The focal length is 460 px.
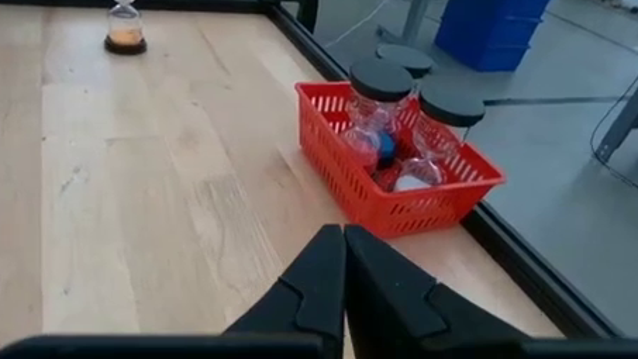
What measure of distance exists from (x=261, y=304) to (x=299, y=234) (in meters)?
0.262

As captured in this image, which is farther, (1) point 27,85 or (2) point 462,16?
(2) point 462,16

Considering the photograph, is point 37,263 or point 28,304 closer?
point 28,304

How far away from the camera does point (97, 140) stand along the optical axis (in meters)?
0.363

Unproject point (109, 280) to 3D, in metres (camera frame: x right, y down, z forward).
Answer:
(-0.123, 0.059, 0.263)

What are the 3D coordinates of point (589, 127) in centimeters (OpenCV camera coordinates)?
(152.0, -29.5, 264.9)

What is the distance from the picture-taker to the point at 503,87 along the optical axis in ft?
9.406

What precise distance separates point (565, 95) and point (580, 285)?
1798 mm

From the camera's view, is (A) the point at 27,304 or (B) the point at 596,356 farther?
(A) the point at 27,304

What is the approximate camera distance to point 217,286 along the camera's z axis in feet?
0.912

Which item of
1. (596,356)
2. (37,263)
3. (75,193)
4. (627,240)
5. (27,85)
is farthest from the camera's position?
(627,240)

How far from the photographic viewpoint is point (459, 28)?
305.6cm

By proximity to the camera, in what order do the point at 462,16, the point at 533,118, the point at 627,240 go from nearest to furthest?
the point at 627,240
the point at 533,118
the point at 462,16

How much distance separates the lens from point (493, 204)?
185.9 cm

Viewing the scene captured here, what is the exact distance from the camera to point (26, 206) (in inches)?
11.54

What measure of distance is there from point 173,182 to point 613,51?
4689 millimetres

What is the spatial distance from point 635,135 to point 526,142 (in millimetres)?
839

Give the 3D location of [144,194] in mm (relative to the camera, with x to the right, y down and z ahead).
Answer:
(-126, 11, 326)

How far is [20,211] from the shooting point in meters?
0.288

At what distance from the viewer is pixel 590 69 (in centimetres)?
352.0

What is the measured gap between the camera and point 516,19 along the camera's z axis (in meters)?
2.841

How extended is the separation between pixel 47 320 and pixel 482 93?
2.798 metres

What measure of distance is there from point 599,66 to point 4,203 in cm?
418.9
